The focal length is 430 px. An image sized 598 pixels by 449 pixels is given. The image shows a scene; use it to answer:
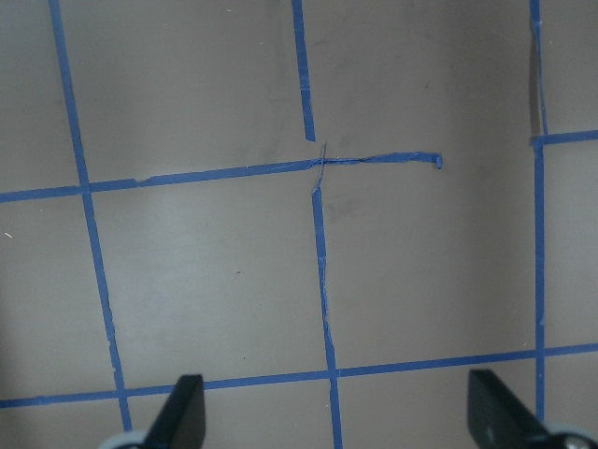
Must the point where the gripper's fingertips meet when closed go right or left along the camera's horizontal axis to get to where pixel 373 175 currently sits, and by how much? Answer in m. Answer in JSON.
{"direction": "right", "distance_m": 0.066}

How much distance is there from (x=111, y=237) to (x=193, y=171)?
11.9 cm

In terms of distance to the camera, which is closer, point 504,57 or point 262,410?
point 504,57

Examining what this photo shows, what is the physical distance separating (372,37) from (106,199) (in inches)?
12.93

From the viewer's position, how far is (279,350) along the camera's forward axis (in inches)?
19.94

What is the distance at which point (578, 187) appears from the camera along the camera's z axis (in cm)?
47.0

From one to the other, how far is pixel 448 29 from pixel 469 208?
18.6 cm

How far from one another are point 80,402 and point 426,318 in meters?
0.423

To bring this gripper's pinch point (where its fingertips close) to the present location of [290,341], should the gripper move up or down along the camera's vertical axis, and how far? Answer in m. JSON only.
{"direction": "down", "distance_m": 0.077}

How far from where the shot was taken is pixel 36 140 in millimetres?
460

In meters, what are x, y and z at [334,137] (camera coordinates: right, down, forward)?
(0.036, -0.094, 0.460)

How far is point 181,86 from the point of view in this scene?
1.475 ft

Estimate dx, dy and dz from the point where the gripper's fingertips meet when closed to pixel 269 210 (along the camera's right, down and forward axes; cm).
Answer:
(-4.6, -7.5, 31.4)

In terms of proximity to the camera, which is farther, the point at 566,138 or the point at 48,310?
the point at 48,310

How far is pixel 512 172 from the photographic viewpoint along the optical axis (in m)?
0.467

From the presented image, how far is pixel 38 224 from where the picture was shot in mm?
478

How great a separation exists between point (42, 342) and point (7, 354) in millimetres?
48

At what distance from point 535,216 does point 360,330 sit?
0.761 ft

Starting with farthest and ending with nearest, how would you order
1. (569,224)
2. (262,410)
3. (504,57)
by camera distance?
(262,410) → (569,224) → (504,57)

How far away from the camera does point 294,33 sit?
1.442ft

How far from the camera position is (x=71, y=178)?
1.536 ft

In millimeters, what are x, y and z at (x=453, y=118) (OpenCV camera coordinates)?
(161, -113, 456)

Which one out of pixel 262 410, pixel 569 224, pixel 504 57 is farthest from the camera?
pixel 262 410

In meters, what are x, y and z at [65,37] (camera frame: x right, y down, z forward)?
(-0.239, -0.191, 0.440)

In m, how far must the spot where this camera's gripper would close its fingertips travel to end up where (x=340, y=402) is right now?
0.392

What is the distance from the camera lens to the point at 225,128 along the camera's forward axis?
1.502 ft
